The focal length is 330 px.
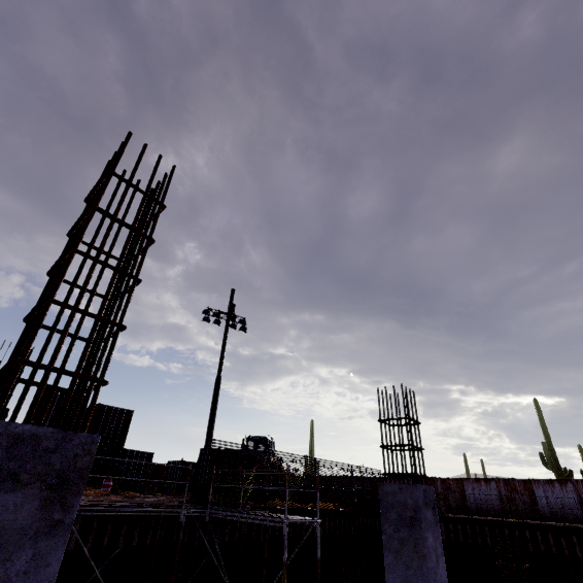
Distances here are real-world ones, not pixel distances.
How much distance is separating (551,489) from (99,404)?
2870 centimetres

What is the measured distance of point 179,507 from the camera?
11.3 metres

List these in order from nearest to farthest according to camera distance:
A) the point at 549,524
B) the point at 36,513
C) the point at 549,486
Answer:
the point at 36,513 < the point at 549,524 < the point at 549,486

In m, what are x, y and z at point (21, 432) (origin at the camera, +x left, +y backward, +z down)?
(1.42, -1.67, 0.73)

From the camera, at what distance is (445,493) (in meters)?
22.9

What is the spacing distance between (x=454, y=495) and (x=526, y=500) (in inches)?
166

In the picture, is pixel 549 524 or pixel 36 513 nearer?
pixel 36 513

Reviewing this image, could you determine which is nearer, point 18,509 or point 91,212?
point 18,509

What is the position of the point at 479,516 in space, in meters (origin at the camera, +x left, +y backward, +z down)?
(-12.19, -21.17, 14.67)

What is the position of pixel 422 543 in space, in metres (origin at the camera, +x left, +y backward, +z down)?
(-1.73, -4.27, 3.33)

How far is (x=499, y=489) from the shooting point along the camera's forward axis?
2113cm

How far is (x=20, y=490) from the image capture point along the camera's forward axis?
62.4 inches

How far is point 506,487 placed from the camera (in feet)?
68.8

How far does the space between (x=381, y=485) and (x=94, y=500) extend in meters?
11.1

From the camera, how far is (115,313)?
8.07 feet

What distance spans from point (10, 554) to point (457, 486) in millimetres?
27648

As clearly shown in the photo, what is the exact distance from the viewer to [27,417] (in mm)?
1755

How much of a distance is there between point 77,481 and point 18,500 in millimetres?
263

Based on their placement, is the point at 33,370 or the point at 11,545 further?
the point at 33,370

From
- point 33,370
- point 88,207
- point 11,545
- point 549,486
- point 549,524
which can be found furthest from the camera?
point 549,486

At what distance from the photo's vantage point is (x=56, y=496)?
168 centimetres

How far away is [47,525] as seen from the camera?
1.61 metres

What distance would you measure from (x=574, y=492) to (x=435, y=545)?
2187 centimetres
